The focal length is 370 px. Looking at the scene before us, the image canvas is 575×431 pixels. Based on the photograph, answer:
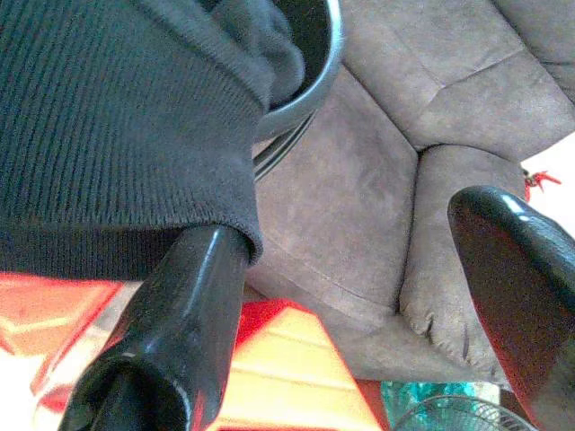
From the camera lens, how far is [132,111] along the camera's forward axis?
8.3cm

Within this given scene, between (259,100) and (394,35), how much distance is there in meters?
0.75

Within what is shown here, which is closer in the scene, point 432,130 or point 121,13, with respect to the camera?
point 121,13

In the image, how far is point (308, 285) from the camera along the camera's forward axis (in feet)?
1.96

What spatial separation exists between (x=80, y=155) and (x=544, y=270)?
0.296 feet

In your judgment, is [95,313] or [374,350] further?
[374,350]

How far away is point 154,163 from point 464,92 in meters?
0.87

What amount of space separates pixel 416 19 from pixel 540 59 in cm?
28.8

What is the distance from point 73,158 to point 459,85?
2.869 ft

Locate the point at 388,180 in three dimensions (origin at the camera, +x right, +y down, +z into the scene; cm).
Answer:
(19.9, -5.6, 72.3)

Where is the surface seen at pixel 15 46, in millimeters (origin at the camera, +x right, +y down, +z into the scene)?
(-52, -31, 70)

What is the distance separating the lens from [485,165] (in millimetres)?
840

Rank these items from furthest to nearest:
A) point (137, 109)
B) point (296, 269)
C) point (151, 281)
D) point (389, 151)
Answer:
point (389, 151)
point (296, 269)
point (137, 109)
point (151, 281)

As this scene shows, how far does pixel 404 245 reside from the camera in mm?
681

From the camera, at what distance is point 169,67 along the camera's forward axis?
95 mm

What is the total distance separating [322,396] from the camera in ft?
1.51

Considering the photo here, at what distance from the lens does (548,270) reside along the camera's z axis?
64 millimetres

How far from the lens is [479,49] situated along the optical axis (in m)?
0.77

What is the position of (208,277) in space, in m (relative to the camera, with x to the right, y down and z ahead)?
(-0.014, 0.012, 0.066)

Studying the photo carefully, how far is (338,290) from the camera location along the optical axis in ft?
1.96

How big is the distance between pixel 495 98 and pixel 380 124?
0.26 m

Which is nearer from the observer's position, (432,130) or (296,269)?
(296,269)

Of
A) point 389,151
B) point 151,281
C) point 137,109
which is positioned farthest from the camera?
point 389,151
